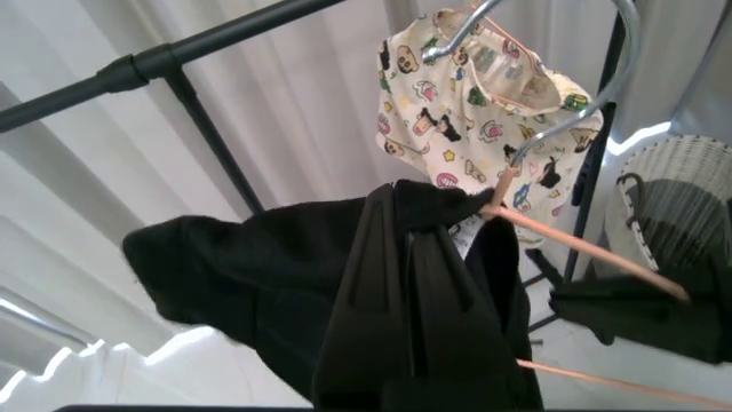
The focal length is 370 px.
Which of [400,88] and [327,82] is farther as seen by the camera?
[327,82]

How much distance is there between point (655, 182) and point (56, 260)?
1.897 m

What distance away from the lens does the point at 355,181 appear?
132.0 centimetres

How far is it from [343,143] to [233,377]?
94.8 centimetres

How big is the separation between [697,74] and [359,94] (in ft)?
4.255

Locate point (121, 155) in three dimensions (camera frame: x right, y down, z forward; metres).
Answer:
(-0.657, -0.155, 1.001)

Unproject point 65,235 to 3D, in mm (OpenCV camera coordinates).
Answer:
(-906, 72, 1118)

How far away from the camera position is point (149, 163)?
1.040m

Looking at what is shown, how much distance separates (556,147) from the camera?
56.9cm

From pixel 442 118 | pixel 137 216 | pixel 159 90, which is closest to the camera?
pixel 442 118

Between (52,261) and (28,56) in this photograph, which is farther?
(52,261)

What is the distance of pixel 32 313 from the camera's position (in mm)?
1289

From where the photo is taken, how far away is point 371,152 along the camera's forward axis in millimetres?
1249

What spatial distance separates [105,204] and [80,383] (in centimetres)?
87.9

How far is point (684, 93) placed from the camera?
141.4cm

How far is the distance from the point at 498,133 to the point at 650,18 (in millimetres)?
963

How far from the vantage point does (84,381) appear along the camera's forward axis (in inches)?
57.79

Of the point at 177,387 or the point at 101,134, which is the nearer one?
the point at 101,134

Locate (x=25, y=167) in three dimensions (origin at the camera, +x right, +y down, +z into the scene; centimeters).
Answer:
(-87.0, -11.5, 94.3)

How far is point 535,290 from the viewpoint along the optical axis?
1300 mm

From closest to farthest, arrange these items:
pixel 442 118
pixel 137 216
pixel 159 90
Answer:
pixel 442 118 < pixel 159 90 < pixel 137 216

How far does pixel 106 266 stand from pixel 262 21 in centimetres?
116.5

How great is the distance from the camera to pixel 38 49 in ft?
2.559
